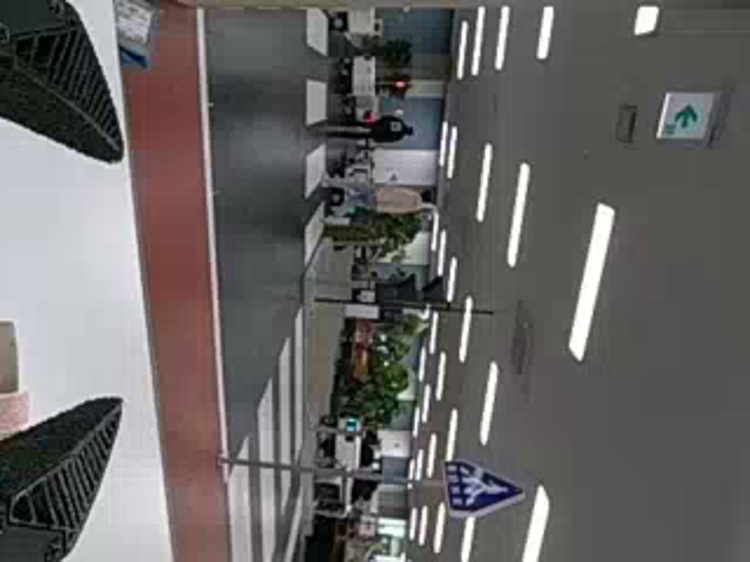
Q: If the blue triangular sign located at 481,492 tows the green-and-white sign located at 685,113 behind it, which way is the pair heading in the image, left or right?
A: left
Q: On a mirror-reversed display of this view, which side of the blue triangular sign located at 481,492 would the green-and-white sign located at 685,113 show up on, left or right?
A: left
